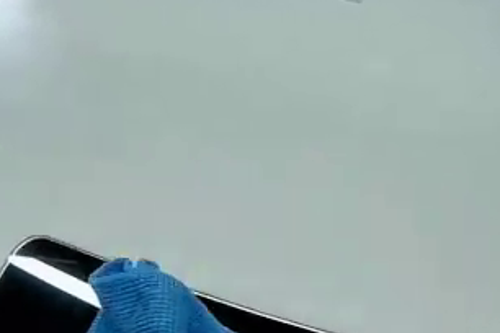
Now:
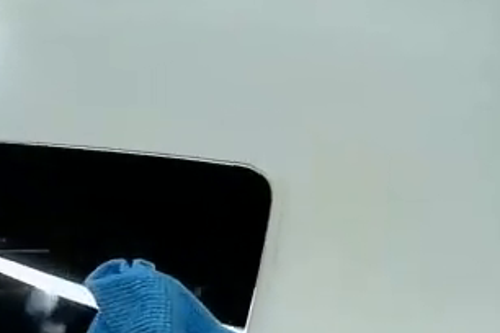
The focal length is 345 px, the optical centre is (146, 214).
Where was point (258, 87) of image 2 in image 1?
[427, 223]
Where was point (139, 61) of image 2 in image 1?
[273, 142]
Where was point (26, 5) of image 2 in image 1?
[84, 7]
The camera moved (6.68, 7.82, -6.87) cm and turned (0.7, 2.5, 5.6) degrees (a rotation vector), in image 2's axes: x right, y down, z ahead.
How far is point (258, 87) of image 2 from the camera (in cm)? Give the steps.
Match in image 1: (427, 223)
Lens distortion: too large to triangulate
Estimated depth ≈ 21.3 cm
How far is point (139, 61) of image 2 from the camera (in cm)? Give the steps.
Match in image 1: (273, 142)
Lens distortion: too large to triangulate
Estimated depth ≈ 26.1 cm
